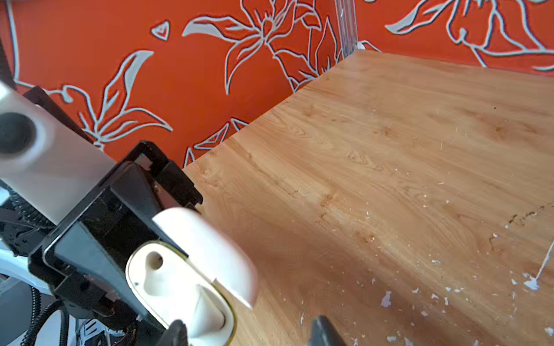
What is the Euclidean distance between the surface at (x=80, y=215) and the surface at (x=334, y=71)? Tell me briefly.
Somewhere around 736 millimetres.

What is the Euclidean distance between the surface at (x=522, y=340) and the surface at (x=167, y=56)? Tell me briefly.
Somewhere around 678 millimetres.

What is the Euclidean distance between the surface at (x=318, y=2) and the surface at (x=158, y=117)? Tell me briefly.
Somewhere around 510 millimetres.

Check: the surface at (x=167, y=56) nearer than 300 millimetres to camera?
no

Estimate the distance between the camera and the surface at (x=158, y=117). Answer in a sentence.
Its depth is about 648 millimetres.

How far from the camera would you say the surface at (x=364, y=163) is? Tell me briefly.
Around 518 millimetres.

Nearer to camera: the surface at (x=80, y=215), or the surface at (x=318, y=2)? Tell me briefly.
Closer: the surface at (x=80, y=215)

